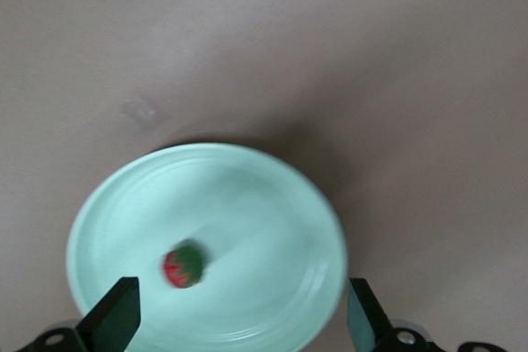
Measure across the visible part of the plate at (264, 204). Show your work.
Real size: about 19.7 cm
Edges: (66, 255), (346, 255)
Size in pixels = 346 - 66 = 280 px
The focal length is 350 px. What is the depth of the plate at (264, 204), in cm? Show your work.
Distance = focal length * real size / size in pixels = 350 * 19.7 / 280 = 24.6 cm
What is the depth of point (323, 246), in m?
0.262
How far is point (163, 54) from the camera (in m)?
0.234
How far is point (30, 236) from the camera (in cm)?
26.6
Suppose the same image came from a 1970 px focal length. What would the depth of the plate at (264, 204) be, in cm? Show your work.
Distance = focal length * real size / size in pixels = 1970 * 19.7 / 280 = 138.6 cm
